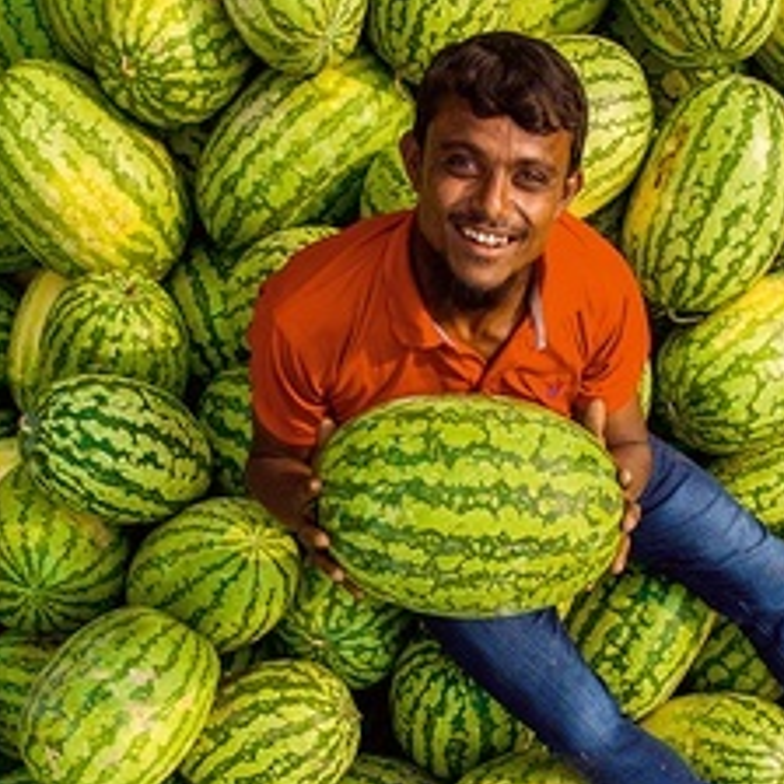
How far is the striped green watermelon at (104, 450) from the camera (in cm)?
319.9
